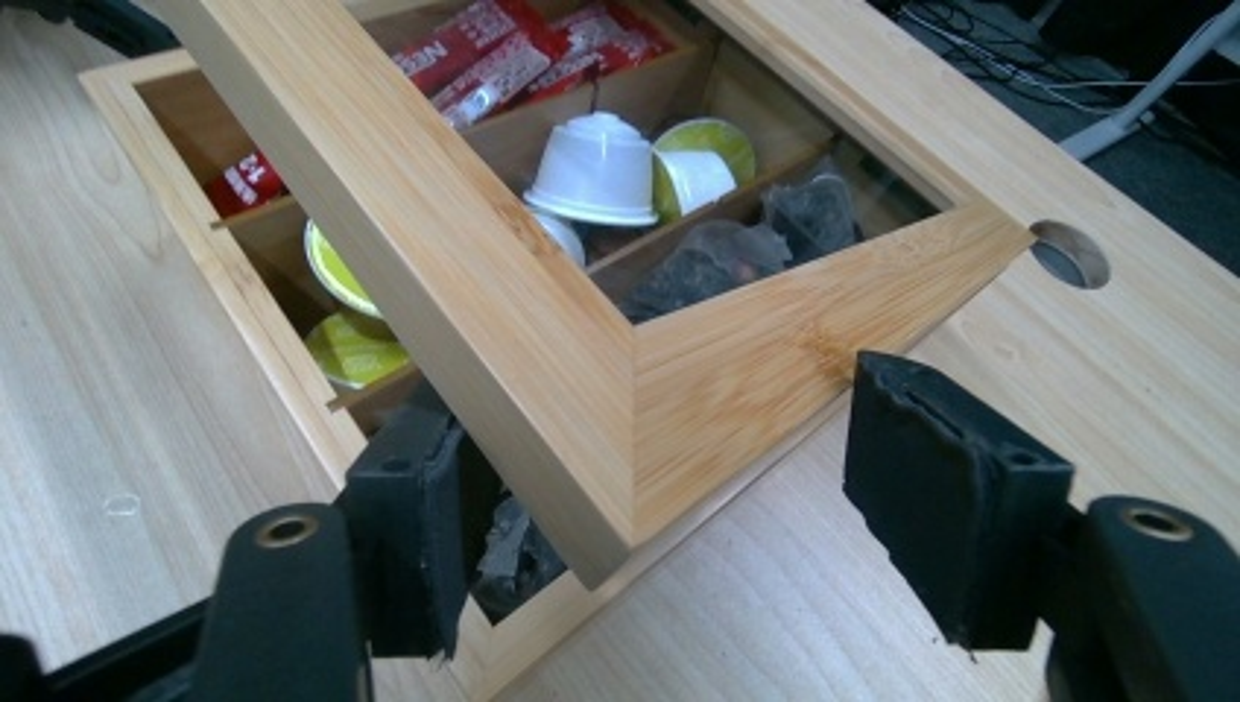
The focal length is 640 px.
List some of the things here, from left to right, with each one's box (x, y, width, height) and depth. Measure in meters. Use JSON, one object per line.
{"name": "wooden box", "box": [85, 0, 947, 696], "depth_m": 0.099}
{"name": "red sachet", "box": [205, 152, 82, 64], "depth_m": 0.235}
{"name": "red sachet", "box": [430, 20, 137, 109], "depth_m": 0.240}
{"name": "black cable", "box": [1141, 105, 99, 71], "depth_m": 1.626}

